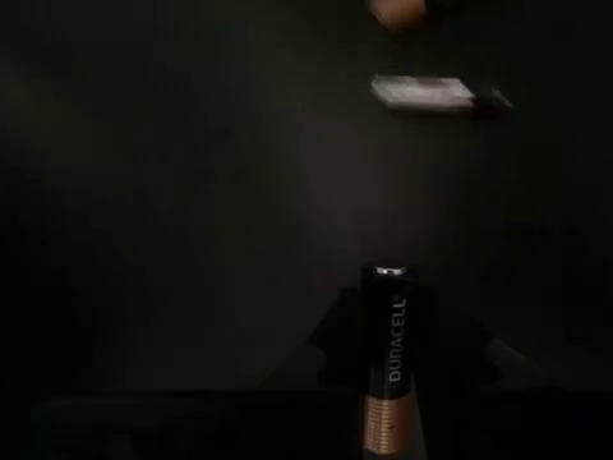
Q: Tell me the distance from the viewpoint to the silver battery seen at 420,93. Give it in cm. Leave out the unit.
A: 14.5
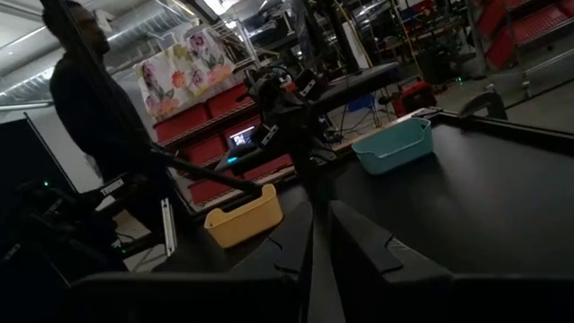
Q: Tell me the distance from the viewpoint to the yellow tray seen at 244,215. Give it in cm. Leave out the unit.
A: 56.3
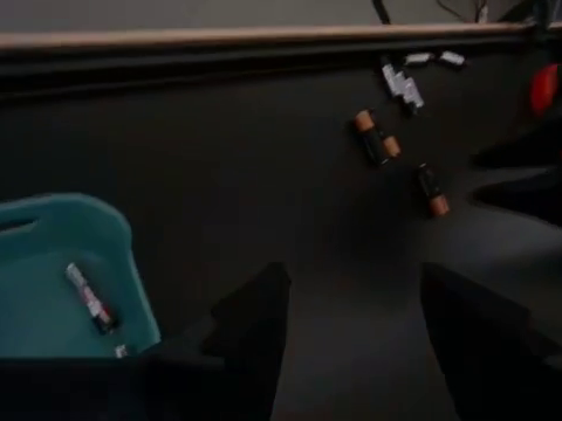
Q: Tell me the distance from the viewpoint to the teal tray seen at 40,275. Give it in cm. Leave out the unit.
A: 21.4
